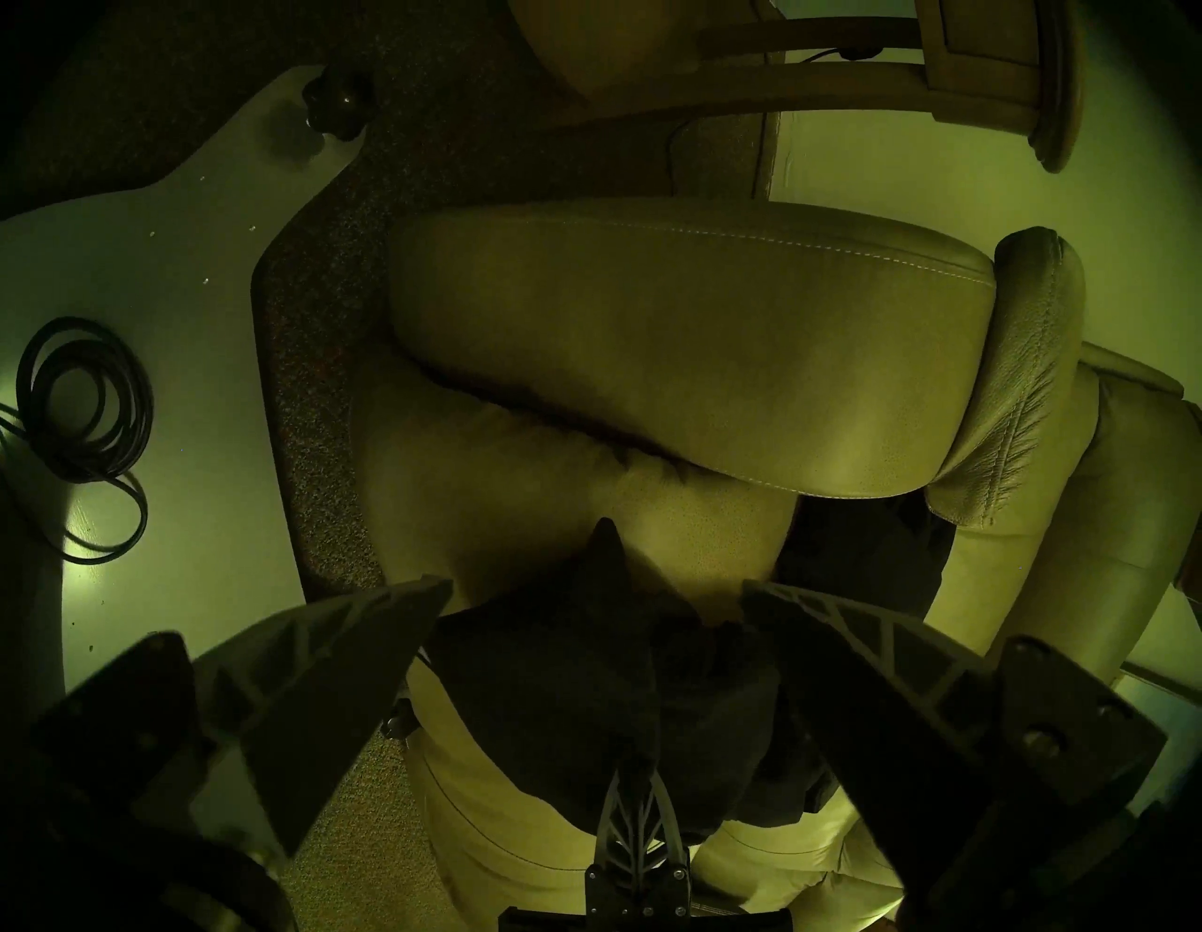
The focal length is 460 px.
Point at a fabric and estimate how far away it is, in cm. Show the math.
Pixel: (603, 312)
Edge pixels: (652, 443), (708, 201)
Size in pixels = sqrt((708 - 652)^2 + (443 - 201)^2) = 248 px
True size: about 13.0 cm
Depth = focal length * true size / size in pixels = 460 * 13.0 / 248 = 24.1 cm
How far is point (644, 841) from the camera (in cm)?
20.1
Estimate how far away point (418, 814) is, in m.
0.863
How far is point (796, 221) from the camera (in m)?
0.197
